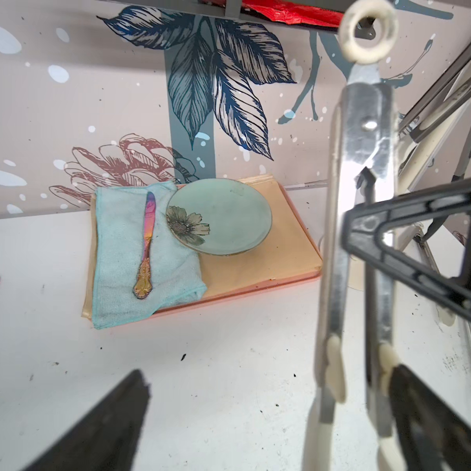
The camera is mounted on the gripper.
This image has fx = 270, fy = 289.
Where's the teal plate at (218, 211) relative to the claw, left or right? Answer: left
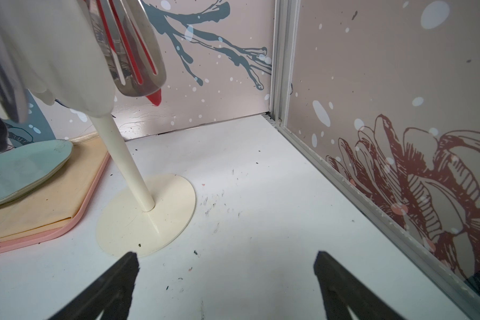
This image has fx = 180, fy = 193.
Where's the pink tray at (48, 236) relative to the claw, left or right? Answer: left
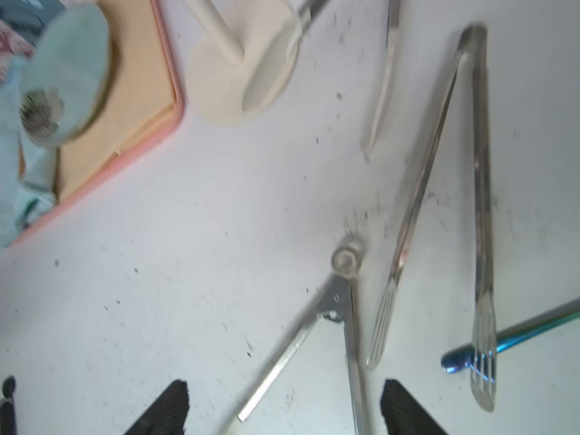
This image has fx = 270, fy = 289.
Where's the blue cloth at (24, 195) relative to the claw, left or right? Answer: left
